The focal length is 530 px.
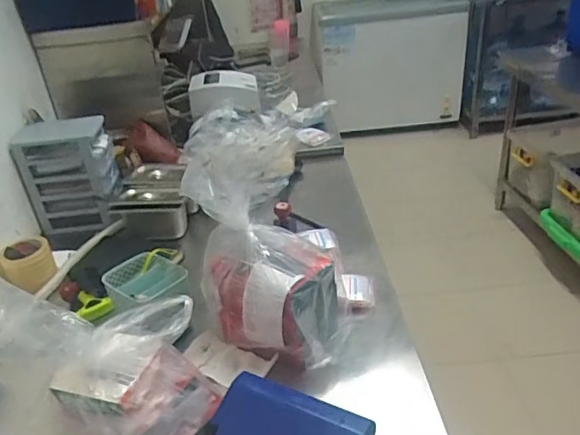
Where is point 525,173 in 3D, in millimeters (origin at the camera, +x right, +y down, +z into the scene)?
(981, -185, 2217)

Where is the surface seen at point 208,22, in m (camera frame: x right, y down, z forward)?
(-0.401, -0.957, 2.620)

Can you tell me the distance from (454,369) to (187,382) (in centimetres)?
133.8

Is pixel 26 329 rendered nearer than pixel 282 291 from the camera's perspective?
Yes

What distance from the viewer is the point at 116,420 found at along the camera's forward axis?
0.648 m

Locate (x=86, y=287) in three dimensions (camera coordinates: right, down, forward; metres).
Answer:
(-0.397, 0.137, 1.017)

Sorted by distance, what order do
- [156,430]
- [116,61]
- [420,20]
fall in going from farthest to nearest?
[420,20] > [116,61] > [156,430]

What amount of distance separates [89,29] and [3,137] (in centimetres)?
33.5

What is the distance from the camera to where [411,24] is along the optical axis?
267.8 centimetres

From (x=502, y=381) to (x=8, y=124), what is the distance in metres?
1.671

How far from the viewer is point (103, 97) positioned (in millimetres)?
1439

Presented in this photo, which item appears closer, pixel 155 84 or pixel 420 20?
pixel 155 84

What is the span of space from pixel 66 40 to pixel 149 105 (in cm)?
28.0

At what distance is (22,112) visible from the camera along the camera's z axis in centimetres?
121.7

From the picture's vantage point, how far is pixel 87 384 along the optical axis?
658mm

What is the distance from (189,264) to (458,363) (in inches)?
42.38

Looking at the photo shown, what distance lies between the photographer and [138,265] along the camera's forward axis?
3.124 feet

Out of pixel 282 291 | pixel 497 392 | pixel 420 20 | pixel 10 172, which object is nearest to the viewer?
pixel 282 291

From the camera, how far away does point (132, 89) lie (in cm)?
144.9

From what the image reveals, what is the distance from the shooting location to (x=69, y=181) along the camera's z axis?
1.187m

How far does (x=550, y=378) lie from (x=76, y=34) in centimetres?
180.2

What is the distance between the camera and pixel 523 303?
6.390 feet

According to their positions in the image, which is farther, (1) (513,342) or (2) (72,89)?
(1) (513,342)
